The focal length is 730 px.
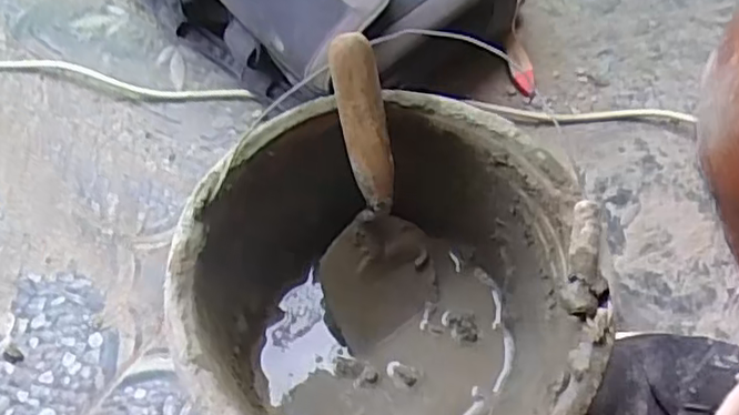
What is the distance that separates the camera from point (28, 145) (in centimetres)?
72.6

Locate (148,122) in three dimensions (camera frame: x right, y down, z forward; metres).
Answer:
(-0.226, -0.087, 0.745)

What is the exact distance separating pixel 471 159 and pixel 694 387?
251 mm

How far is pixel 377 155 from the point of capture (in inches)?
19.99

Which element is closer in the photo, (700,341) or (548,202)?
(548,202)

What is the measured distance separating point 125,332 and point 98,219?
12.2cm

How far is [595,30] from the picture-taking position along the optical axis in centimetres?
83.0

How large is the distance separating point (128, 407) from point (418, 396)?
241mm

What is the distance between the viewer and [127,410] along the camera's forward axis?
23.61 inches

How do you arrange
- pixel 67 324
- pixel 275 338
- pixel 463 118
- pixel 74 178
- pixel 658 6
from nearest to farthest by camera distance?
pixel 463 118, pixel 275 338, pixel 67 324, pixel 74 178, pixel 658 6

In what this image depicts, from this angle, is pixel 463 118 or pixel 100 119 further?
pixel 100 119

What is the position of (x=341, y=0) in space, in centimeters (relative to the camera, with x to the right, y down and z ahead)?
(-2.5, -18.3, 64.6)

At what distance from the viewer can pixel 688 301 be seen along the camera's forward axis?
0.663m

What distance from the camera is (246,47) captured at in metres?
0.674

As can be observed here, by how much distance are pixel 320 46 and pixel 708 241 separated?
0.406 m

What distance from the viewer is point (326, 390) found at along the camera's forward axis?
1.817 feet

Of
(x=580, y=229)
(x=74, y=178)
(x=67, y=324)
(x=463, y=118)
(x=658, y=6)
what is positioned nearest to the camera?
(x=580, y=229)

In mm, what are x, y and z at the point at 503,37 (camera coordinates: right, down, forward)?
(141, -180, 771)

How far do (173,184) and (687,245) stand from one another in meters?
0.495

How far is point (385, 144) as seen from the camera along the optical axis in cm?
50.8

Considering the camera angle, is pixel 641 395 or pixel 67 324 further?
pixel 67 324

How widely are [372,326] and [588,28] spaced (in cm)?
46.3

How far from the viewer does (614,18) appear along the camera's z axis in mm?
843
